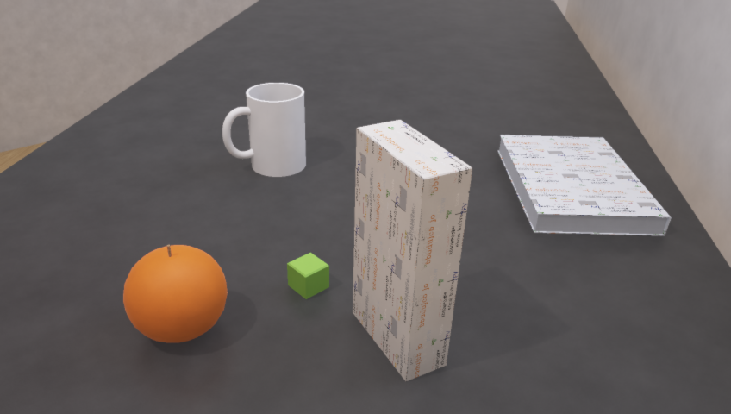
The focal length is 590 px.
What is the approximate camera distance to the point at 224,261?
1.979 ft

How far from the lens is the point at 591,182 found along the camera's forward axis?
0.723 metres

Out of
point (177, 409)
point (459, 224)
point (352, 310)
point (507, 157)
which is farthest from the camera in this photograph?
point (507, 157)

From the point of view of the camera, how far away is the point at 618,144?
0.887m

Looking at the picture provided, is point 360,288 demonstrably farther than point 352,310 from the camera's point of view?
No

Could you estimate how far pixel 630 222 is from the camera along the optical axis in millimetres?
662

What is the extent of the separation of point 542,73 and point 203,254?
89.7 cm

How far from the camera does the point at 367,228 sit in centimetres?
47.0

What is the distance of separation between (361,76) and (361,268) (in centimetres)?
70.4

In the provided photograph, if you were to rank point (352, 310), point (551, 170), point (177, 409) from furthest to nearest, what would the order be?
point (551, 170) > point (352, 310) > point (177, 409)

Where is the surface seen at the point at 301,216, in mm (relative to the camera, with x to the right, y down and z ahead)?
(-74, 11, 683)

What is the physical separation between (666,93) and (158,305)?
0.862 metres

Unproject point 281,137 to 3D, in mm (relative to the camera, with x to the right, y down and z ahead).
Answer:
(-105, -87, 740)

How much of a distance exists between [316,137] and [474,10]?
3.237ft

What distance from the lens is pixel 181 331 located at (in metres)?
0.469

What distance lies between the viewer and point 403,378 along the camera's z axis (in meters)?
0.472

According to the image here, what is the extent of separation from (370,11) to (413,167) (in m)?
1.334

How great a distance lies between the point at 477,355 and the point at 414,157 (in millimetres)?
195

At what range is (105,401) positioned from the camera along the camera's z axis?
445mm

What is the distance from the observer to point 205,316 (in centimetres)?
47.5

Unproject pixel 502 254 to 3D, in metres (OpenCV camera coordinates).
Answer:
(0.145, 0.051, 0.628)

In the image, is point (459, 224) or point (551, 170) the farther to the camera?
point (551, 170)

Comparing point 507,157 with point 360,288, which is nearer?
point 360,288
